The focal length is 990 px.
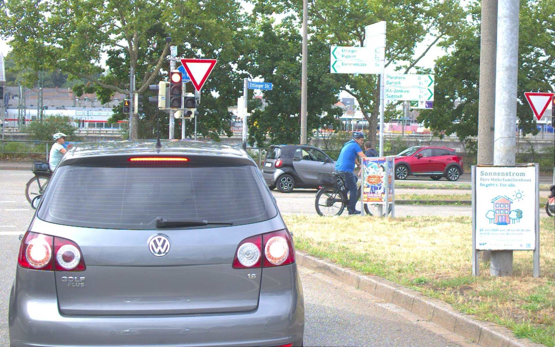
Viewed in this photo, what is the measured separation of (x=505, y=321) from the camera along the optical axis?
7790 millimetres

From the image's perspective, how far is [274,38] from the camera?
156 feet

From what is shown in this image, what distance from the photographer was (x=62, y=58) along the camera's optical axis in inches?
1679

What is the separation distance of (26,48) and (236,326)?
1579 inches

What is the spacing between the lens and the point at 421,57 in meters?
46.3

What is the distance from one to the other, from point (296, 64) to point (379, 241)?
31332mm

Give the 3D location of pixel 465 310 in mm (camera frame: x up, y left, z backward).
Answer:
(-1190, -1616, -8427)

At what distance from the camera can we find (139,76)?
45345 millimetres

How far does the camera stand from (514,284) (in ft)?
32.3

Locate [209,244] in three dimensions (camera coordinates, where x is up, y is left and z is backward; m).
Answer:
(-0.41, 0.37, -5.50)

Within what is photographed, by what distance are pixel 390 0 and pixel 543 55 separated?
11.4m

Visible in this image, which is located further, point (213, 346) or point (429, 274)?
point (429, 274)

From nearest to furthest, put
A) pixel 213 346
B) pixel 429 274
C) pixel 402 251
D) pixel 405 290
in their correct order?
pixel 213 346 < pixel 405 290 < pixel 429 274 < pixel 402 251

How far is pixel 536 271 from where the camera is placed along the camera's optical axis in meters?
10.7

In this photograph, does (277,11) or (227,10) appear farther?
(277,11)

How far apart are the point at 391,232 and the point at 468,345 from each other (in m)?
8.34

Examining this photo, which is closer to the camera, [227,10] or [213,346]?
[213,346]

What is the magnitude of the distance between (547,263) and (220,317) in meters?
7.70

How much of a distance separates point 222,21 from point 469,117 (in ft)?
51.1

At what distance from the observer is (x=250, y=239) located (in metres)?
5.52

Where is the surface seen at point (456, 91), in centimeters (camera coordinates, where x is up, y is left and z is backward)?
(389, -908, -4958)

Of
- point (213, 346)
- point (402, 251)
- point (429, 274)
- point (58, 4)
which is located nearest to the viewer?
point (213, 346)

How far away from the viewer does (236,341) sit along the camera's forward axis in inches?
211
